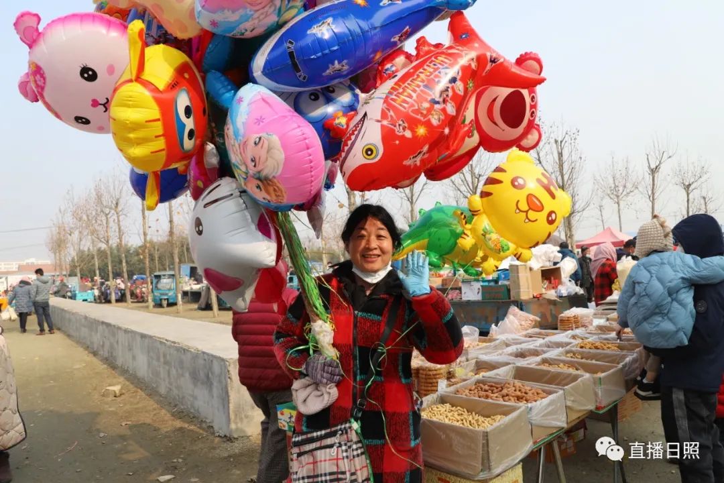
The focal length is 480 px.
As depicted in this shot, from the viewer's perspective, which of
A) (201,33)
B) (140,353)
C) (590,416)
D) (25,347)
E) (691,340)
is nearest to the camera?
(201,33)

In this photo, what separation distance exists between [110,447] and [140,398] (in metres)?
1.50

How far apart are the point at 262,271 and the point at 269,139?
2.32ft

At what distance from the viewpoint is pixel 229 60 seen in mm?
2123

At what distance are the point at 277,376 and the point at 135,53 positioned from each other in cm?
205

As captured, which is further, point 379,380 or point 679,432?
point 679,432

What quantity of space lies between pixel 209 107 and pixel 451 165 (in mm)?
1212

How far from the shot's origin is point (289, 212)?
2.21 metres

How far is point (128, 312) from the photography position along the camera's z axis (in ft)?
37.1

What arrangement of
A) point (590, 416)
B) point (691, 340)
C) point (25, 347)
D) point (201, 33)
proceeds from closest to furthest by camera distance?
point (201, 33), point (691, 340), point (590, 416), point (25, 347)

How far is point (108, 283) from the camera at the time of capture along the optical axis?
29.5 metres

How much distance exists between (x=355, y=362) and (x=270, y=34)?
143 cm

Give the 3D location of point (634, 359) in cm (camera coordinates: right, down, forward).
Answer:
(210, 91, 369)

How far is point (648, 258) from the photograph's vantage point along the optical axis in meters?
3.25

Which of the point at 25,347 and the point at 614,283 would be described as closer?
the point at 614,283

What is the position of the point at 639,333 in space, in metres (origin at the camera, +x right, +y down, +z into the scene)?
(1.84, 0.61, 3.18)

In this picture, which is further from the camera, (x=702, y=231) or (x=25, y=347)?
(x=25, y=347)

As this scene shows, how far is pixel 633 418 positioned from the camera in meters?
5.07

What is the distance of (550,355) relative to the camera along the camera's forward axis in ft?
12.9

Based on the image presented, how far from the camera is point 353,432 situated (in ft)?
6.57

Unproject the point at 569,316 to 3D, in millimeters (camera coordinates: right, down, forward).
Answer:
(2386, 860, 5516)

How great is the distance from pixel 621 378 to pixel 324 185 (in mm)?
2656

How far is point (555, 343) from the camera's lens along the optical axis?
14.9 ft
